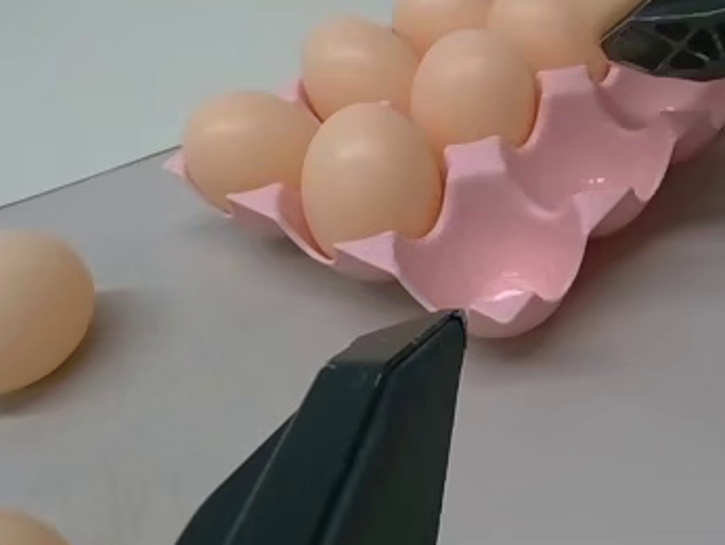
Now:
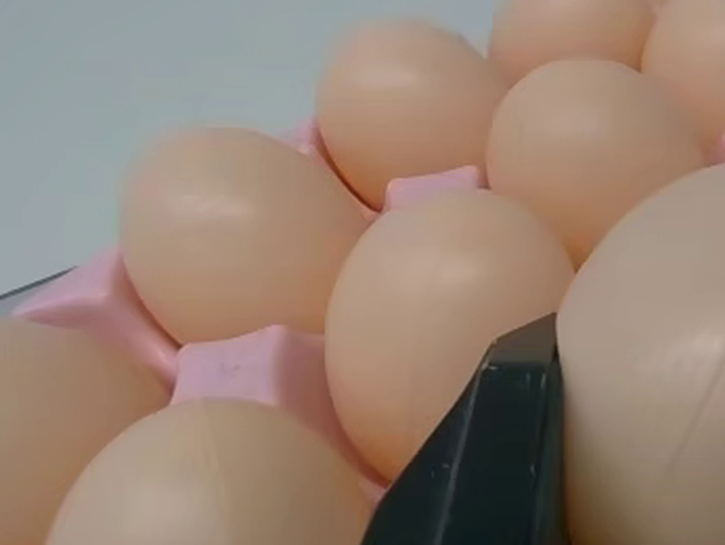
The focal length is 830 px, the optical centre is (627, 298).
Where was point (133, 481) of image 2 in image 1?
[343, 126]
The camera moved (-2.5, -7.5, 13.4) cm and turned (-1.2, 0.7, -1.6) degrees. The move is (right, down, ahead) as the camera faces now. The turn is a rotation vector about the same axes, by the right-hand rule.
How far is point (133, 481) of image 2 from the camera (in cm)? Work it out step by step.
Match in image 1: (343, 126)
Lens distortion: too large to triangulate
Depth ≈ 9.0 cm
